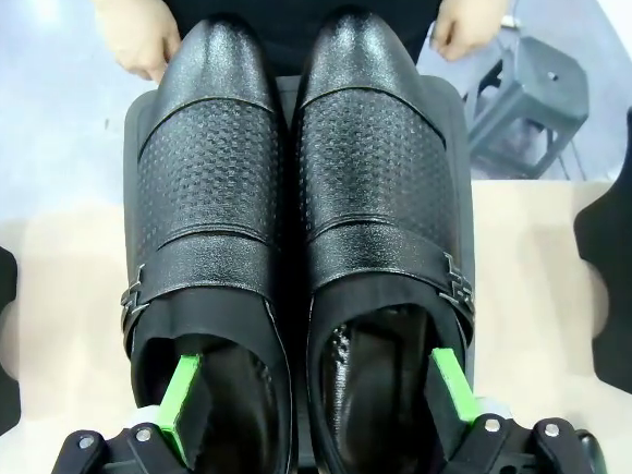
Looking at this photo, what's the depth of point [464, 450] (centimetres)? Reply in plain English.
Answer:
The distance from the camera to point [464, 450] is 8.2 centimetres.
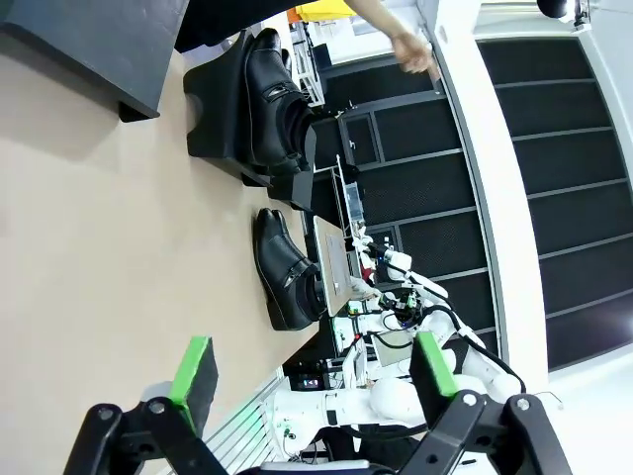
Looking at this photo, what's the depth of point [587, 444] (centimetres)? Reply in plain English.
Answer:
The distance from the camera to point [587, 444] is 268.9 centimetres.
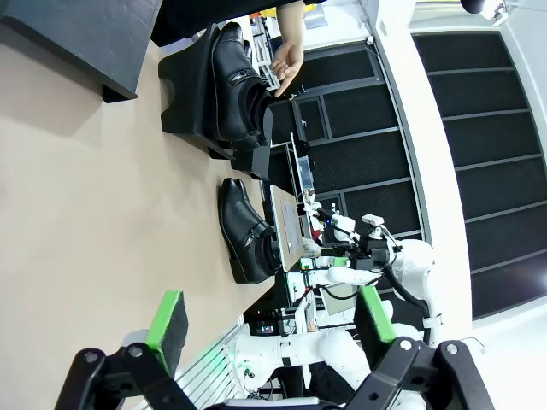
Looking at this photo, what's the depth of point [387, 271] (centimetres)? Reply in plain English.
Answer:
The distance from the camera to point [387, 271] is 81.2 centimetres.
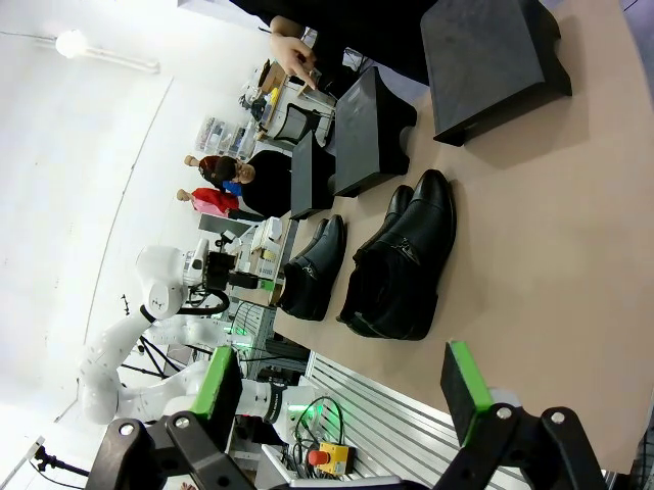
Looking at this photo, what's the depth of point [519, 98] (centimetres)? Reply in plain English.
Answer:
The distance from the camera to point [519, 98] is 37.6 centimetres.
